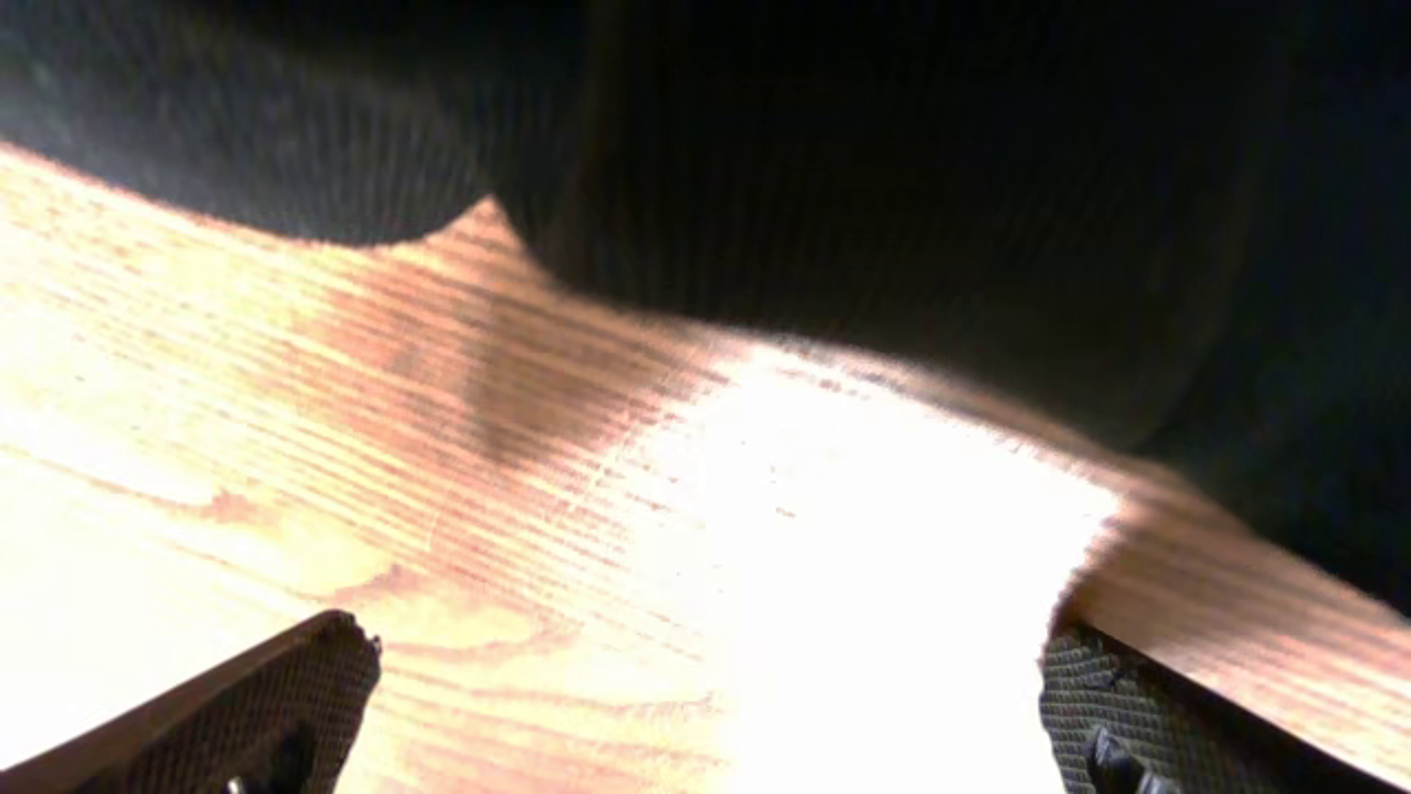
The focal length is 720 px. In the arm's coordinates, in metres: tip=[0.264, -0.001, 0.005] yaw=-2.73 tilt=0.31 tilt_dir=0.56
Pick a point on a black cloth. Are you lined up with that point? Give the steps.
Black cloth: pixel (1061, 197)
Going straight down, the gripper lands at: (731, 578)
Error right in the picture ≈ 0.032 m
Error up in the picture ≈ 0.059 m
Picture right, in the arm's axes = (cos(yaw), sin(yaw)) = (cos(-2.73), sin(-2.73)) = (-0.916, -0.400)
Picture up, in the arm's axes = (-sin(yaw), cos(yaw)) = (0.400, -0.916)
Move = error right · picture right + error up · picture up = 0.032 · (-0.916, -0.400) + 0.059 · (0.400, -0.916) = (-0.006, -0.067) m
New position = tip + move = (0.264, -0.001) + (-0.006, -0.067) = (0.258, -0.068) m
Length of the move = √((-0.006)² + (-0.067)²) = 0.067 m
Lined up (within 0.02 m)? 0.067 ≥ 0.02, so no
